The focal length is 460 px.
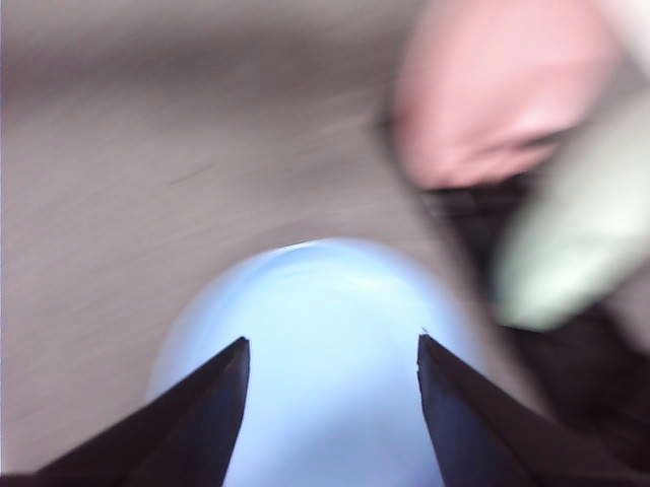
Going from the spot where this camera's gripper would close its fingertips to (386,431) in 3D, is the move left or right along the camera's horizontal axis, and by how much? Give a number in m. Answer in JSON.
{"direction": "right", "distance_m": 0.034}

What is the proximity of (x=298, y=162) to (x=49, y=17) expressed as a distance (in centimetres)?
19.8

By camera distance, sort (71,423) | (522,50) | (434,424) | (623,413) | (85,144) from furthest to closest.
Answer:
(623,413)
(522,50)
(85,144)
(71,423)
(434,424)

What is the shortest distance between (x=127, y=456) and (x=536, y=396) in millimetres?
353

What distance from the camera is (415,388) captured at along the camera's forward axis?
0.323 metres

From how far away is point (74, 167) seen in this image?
0.961 feet

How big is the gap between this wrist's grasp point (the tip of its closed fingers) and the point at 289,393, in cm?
18.4

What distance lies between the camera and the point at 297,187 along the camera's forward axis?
13.58 inches

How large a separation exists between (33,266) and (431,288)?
26.6cm

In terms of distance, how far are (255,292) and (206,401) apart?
0.717 feet

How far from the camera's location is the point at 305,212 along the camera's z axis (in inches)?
13.40

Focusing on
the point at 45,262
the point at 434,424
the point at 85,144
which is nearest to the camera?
the point at 434,424

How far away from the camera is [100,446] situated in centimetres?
7.3

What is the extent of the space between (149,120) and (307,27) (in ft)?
0.539

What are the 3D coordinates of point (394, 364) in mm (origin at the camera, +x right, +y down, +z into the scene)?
(43, 87, 324)

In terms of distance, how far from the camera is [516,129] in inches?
13.49

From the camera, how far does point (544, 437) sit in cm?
7.4

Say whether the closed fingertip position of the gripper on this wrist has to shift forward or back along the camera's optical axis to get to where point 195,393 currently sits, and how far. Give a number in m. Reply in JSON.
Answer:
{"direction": "back", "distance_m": 0.033}

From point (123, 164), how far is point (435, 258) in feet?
0.781

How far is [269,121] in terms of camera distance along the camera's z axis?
355 mm

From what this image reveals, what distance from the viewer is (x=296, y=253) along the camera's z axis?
326 mm

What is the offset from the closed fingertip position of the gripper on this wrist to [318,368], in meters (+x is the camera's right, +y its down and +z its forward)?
(-0.011, 0.055, 0.180)

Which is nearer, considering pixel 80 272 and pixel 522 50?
pixel 80 272

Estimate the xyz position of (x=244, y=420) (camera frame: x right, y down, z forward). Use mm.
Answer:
(-54, 108, 277)

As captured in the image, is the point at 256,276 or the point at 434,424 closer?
the point at 434,424

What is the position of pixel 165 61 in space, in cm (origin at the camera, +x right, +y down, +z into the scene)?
(-12.4, -13.3, 33.9)
